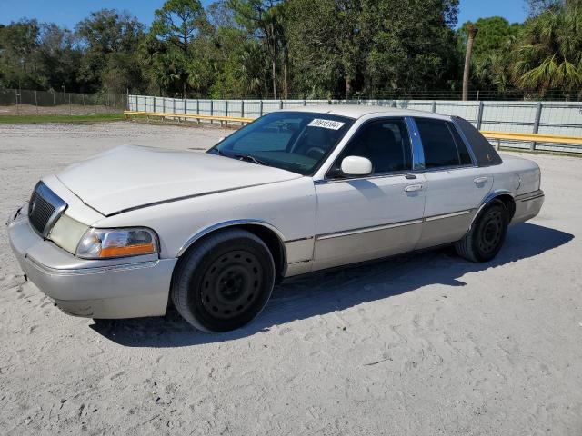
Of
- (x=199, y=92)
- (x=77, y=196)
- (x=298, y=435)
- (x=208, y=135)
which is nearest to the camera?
(x=298, y=435)

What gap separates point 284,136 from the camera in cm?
445

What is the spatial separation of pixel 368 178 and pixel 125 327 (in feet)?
7.24

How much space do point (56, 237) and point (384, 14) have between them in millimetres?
30582

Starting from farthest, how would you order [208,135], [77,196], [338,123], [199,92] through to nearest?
[199,92]
[208,135]
[338,123]
[77,196]

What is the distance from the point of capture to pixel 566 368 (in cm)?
332

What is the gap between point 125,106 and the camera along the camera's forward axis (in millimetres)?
51812

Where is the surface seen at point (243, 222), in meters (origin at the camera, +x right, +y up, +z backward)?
(-0.33, -0.03, -3.39)

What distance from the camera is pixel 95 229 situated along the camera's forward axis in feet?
9.70

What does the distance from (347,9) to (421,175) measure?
30.2 metres

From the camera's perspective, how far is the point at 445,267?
5.18 metres

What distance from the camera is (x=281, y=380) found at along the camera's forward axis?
9.86 ft

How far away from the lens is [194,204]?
10.5ft

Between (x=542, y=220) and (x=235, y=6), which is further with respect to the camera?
(x=235, y=6)

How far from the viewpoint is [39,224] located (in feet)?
11.1

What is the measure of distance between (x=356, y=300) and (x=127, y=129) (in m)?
25.9

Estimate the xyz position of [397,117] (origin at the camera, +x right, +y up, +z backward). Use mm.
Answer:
(969, 911, -4512)

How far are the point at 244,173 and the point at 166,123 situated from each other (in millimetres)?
33514

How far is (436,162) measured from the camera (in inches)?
185

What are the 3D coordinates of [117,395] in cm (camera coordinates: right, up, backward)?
(-96, -99, -277)

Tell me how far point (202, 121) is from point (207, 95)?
60.9 feet

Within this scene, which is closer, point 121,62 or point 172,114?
point 172,114

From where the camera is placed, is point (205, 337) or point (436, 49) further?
point (436, 49)
